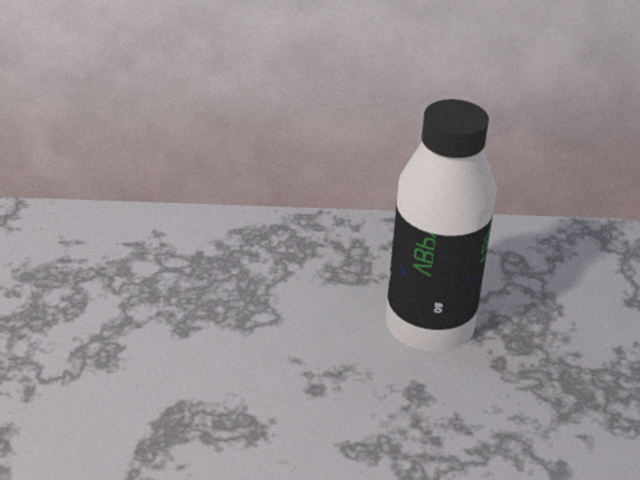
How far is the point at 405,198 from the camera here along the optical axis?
57.5cm

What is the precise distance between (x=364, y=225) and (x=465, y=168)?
0.148m

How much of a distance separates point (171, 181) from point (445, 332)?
259 mm

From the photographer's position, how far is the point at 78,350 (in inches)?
24.04

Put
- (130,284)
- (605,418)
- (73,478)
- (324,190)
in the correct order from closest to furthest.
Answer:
(73,478)
(605,418)
(130,284)
(324,190)

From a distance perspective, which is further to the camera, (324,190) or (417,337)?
(324,190)

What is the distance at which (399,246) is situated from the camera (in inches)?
23.39

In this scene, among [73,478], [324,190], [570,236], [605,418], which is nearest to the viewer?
[73,478]

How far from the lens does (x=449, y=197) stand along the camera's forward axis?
563mm

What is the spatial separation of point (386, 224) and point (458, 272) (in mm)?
119

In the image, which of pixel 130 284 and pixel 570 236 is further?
pixel 570 236

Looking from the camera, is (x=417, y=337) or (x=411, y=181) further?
(x=417, y=337)

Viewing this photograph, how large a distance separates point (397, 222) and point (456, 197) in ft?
0.129

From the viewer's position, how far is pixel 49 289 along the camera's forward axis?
64.6cm

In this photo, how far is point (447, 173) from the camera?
1.837 ft

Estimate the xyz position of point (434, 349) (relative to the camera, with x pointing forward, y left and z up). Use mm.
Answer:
(619, -58, -56)

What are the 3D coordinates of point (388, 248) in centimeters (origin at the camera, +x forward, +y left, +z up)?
(68.4, -3.9, -0.5)

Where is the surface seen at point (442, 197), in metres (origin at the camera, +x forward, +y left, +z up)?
(0.563, -0.057, 0.020)

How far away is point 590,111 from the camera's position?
0.761 metres

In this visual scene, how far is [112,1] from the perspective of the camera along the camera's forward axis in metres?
0.716

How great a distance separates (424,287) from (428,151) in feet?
0.235

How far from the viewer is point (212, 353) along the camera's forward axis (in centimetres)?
61.3

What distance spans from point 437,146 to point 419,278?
73 millimetres
